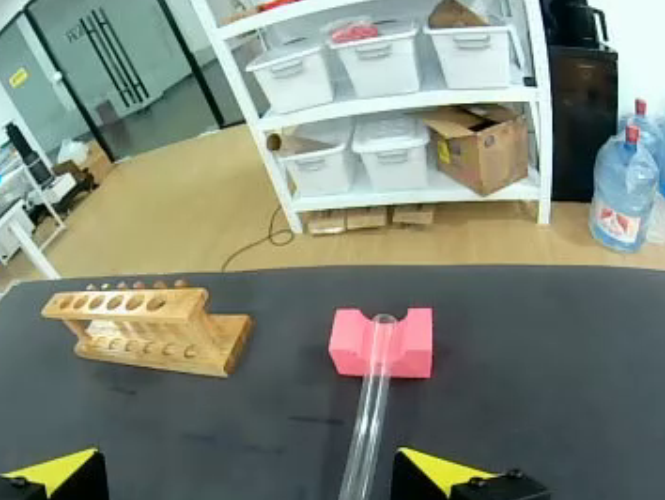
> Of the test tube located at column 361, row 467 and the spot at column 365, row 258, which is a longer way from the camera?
spot at column 365, row 258
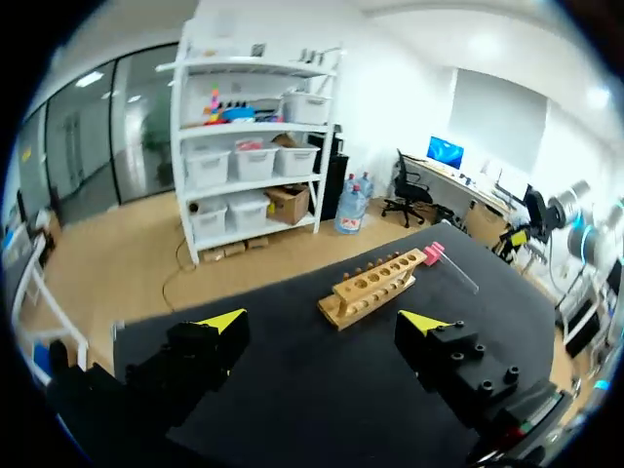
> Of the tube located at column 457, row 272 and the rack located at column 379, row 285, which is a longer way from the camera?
tube
